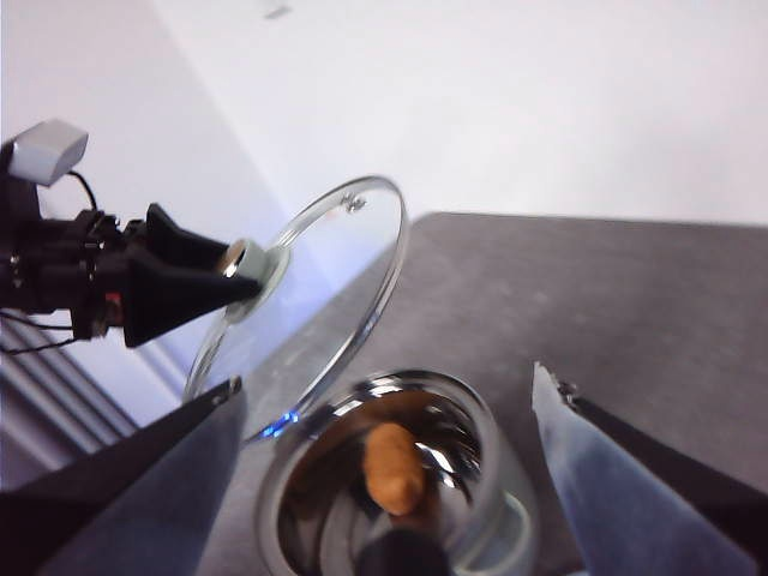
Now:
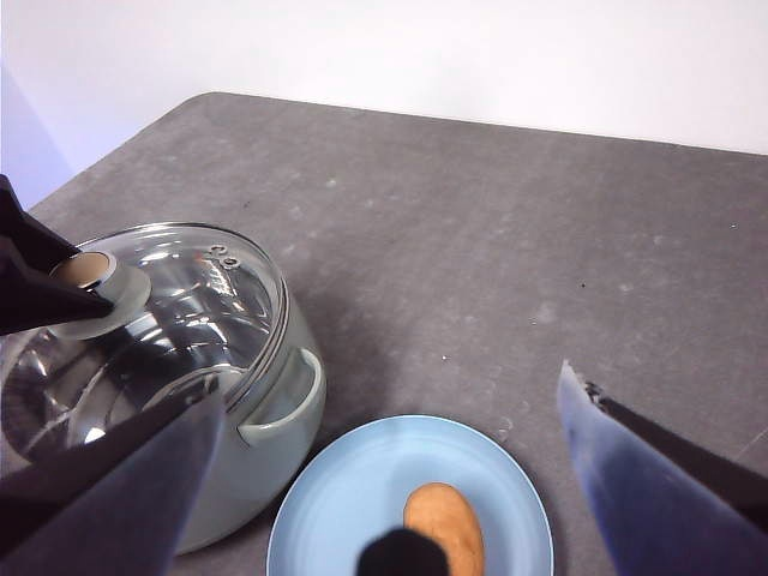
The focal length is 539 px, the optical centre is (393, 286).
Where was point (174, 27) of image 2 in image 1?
[401, 164]
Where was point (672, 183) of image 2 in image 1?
out of view
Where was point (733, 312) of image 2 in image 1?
out of view
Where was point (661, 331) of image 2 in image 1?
out of view
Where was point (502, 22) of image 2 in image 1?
[715, 126]
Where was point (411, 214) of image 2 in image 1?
[624, 330]
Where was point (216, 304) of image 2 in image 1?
[436, 434]
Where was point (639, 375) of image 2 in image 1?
out of view
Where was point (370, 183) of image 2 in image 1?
[580, 296]
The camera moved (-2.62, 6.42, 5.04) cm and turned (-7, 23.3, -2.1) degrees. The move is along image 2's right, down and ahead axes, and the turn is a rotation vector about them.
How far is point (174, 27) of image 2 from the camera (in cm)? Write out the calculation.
Match in image 1: (401, 164)
Lens distortion: small
Without the rotation = (401, 164) rotated by (7, -23.3, 2.1) degrees = (172, 74)
Shift in y = 74 − 27 = 47 px
Pixels from centre = 74 − 286 = -212 px
Depth = (focal length × move down − pixels from centre × move ahead) / shift = (539 × 6.42 − (-212) × 5.04) / 47 = (3460.38 − (-1068.48)) / 47 = 4528.86 / 47 = 96.4 cm
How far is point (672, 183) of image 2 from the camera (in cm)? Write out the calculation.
Match in image 1: out of view, so can't triangulate
Depth by eye ≈ 64.4 cm
